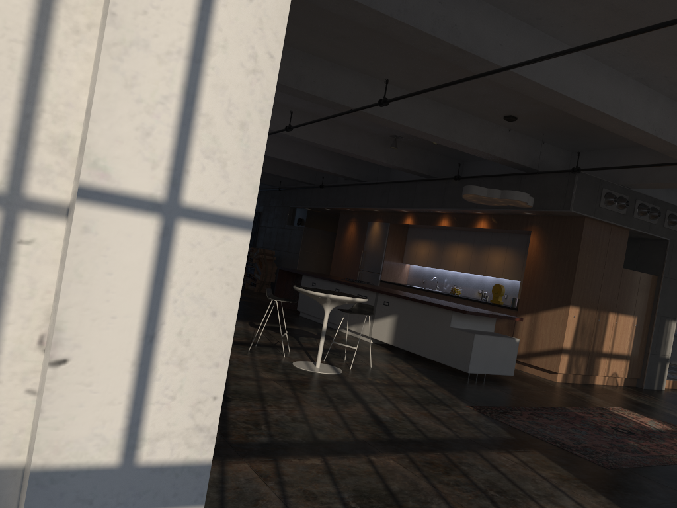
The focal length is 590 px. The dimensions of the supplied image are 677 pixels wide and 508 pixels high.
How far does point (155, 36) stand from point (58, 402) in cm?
84

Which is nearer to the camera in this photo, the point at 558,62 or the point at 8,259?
the point at 8,259

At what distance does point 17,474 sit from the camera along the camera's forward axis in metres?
1.38

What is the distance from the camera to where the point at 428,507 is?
3482mm

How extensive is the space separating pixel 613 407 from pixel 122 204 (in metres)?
8.11

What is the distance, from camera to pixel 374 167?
15180mm

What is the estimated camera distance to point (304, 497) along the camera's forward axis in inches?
130

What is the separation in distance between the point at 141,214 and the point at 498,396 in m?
6.68

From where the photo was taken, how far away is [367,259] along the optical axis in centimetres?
1462

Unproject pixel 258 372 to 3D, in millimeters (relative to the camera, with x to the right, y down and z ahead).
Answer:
(-1150, 1150, 6402)

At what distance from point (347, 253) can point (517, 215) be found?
596cm

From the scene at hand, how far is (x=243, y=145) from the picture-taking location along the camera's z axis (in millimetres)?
1446

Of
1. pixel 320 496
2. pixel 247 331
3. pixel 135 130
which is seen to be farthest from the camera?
pixel 247 331

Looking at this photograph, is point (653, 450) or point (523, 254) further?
point (523, 254)

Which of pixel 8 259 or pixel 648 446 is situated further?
pixel 648 446

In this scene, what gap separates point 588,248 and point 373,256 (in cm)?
598

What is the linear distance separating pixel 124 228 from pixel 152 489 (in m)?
0.63

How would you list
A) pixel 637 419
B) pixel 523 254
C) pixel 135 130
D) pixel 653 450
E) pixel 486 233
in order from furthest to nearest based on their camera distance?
pixel 486 233 > pixel 523 254 > pixel 637 419 > pixel 653 450 > pixel 135 130

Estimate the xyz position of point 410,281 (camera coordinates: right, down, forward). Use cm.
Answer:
(115, 36, 1443)

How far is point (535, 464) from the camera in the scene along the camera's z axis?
4735mm

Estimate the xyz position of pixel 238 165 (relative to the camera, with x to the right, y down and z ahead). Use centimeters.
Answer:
(-31, -25, 144)

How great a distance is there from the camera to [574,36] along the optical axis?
5883 mm

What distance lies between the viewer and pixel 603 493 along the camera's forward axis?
4297 millimetres
